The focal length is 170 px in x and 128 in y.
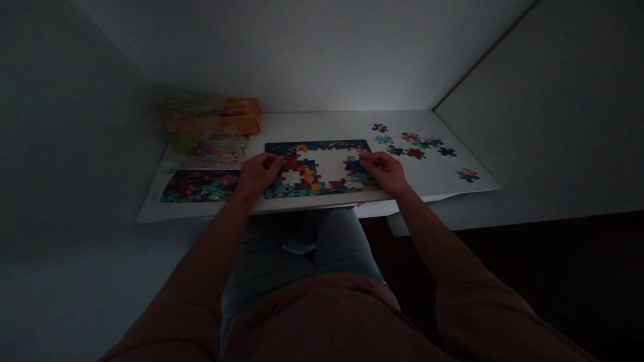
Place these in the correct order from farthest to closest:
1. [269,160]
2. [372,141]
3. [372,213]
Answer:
[372,213] → [372,141] → [269,160]

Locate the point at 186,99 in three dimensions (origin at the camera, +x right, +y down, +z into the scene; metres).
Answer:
(-0.356, -0.282, 0.427)

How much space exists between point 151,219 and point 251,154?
29.9 centimetres

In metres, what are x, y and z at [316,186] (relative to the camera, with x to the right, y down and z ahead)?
(-0.015, 0.018, 0.410)

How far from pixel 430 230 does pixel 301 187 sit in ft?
0.984

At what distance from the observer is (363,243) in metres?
0.501

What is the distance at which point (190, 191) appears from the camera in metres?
0.371

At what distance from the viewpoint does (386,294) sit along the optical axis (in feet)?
1.245

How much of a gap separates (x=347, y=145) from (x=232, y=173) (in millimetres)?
337

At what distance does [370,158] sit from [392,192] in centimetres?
11.6

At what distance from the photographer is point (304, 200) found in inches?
15.31

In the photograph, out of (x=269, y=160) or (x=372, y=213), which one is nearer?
(x=269, y=160)

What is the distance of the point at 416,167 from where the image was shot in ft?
1.577

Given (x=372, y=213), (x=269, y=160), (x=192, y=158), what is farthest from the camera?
(x=372, y=213)

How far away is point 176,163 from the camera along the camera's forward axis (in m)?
0.405

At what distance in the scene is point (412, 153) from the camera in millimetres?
509

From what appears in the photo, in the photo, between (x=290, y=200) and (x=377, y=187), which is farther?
(x=377, y=187)

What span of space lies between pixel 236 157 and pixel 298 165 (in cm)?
17.0

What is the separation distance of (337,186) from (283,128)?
297 millimetres

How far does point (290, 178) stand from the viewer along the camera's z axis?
1.373ft

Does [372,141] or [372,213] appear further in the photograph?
[372,213]

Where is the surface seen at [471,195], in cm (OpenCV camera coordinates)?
(42.8, 5.4, 48.6)

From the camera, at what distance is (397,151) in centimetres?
50.7
